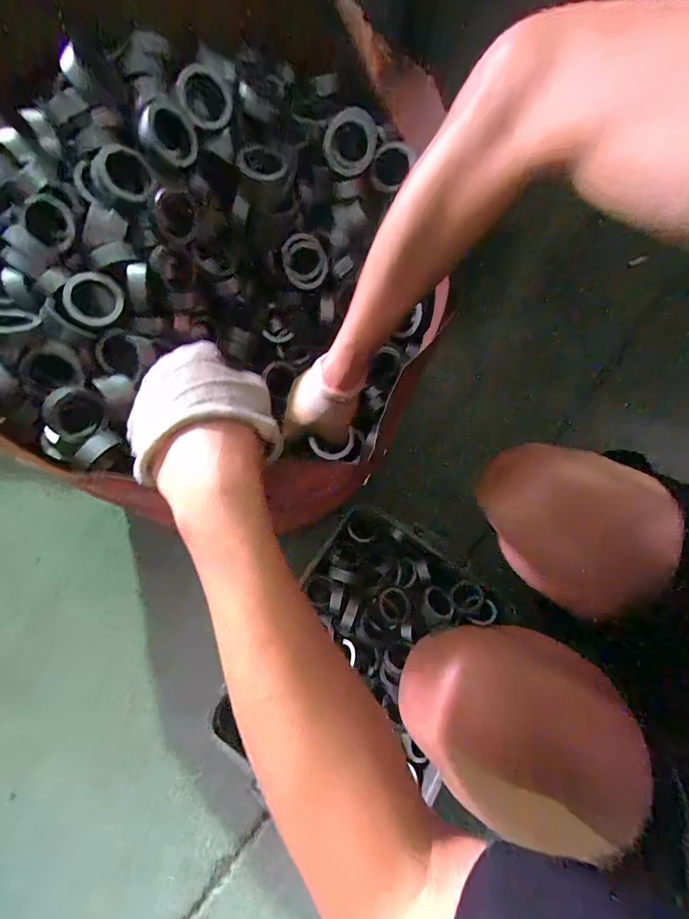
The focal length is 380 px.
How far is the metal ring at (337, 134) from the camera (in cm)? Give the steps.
Edge pixels: (350, 106), (350, 178)
Physical size ≈ 8.0 cm
Apparent size = 178 − 106 = 72 px
Distance = focal length × physical size / apparent size = 380 × 8.0 / 72 = 42.2 cm
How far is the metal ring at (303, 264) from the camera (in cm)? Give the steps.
Edge pixels: (304, 232), (304, 291)
Physical size ≈ 7.4 cm
Apparent size = 291 − 232 = 59 px
Distance = focal length × physical size / apparent size = 380 × 7.4 / 59 = 47.7 cm
